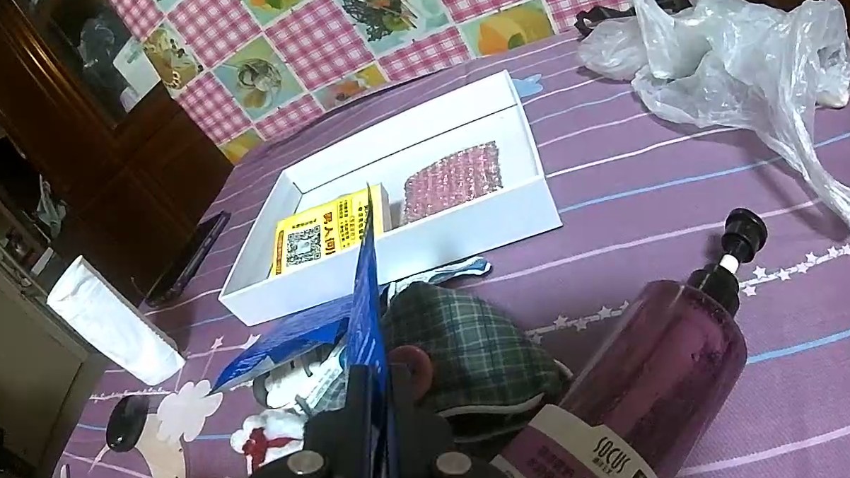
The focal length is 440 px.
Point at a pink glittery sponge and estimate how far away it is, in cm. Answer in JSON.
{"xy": [466, 174], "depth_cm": 30.7}
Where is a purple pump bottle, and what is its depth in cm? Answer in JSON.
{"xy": [634, 414], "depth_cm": 10.9}
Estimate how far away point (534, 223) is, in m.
0.249
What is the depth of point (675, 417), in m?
0.105
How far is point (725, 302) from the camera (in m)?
0.124
